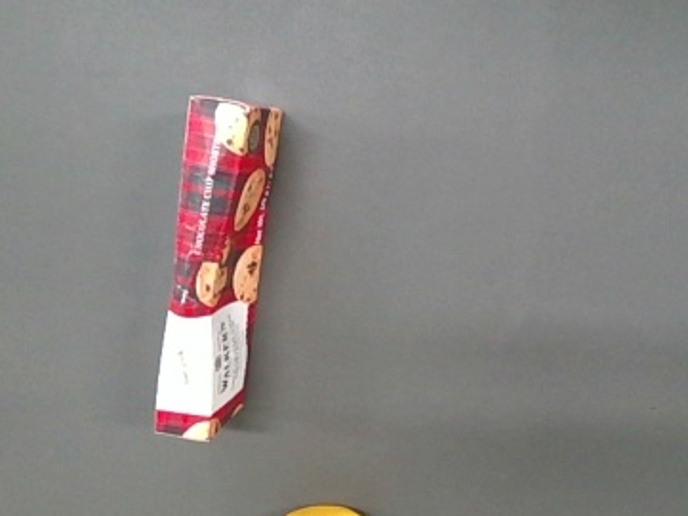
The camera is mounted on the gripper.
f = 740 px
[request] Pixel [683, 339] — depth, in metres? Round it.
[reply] 0.57 m
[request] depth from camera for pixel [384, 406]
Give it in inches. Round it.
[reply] 23 in
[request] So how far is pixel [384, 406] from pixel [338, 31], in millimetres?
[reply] 291 mm
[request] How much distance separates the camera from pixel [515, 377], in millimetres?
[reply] 580 mm
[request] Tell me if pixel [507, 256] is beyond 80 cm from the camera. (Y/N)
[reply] N
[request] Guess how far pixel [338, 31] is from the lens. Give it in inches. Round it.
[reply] 22 in
